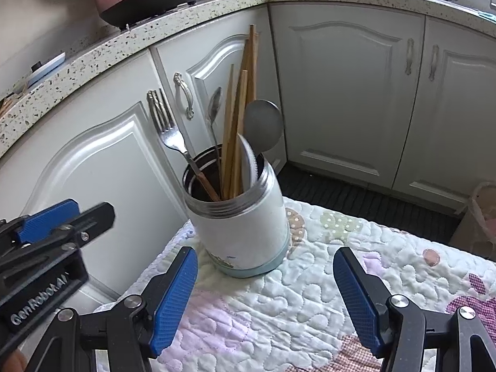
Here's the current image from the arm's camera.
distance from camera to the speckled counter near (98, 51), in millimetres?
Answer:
265
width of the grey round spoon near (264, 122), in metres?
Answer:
0.035
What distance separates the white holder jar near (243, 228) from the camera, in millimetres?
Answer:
218
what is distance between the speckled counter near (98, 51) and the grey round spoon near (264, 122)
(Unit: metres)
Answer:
0.286
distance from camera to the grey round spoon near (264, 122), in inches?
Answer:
8.0
